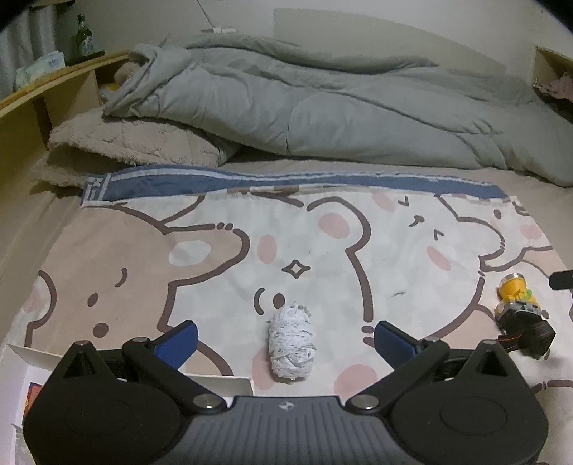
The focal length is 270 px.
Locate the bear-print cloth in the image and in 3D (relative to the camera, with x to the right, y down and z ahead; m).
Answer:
[322,250], at (0.051, -0.016, 0.371)

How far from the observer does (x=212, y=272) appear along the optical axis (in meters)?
0.350

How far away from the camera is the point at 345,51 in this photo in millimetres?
772

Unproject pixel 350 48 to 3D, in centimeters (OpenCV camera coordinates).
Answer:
(24.5, -82.3, 76.1)

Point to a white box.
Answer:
[22,358]

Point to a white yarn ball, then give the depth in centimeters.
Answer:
(292, 352), 24.4 centimeters

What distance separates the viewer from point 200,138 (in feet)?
1.687

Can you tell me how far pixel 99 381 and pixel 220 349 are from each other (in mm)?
230

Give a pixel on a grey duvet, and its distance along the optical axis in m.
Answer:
(322, 107), 0.549 m

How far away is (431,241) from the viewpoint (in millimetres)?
381

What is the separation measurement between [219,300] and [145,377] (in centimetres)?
25.2

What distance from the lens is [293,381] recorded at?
0.835 ft

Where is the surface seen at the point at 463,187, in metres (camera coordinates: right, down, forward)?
(0.405, -0.172, 0.496)

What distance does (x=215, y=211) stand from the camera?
1.373ft

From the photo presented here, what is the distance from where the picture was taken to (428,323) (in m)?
0.292

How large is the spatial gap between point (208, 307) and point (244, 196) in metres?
0.203

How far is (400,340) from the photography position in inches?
4.26

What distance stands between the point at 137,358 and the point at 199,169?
466 millimetres

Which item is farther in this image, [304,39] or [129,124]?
[304,39]

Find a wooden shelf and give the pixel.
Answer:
(54, 79)

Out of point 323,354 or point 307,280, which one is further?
point 307,280

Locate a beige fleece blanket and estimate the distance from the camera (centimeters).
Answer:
(125, 150), 42.4 centimeters

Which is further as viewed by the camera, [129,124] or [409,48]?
[409,48]
